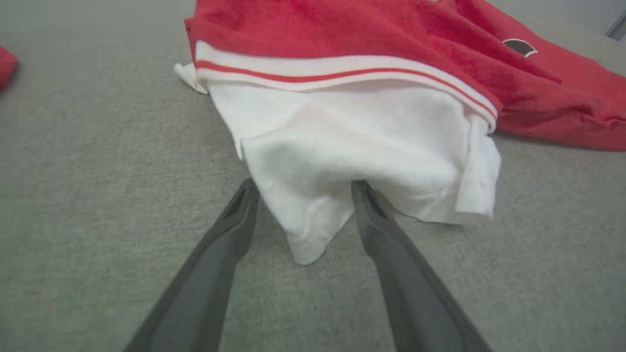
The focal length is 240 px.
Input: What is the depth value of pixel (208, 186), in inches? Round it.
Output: Around 5 inches.
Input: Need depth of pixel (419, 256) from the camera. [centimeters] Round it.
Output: Around 7 centimeters.
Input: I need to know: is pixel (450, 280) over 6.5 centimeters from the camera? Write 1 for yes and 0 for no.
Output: 1
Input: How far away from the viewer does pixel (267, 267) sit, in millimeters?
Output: Around 98 millimeters.
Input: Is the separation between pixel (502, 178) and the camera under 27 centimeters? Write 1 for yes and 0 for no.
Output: 1
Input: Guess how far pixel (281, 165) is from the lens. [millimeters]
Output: Around 90 millimeters.
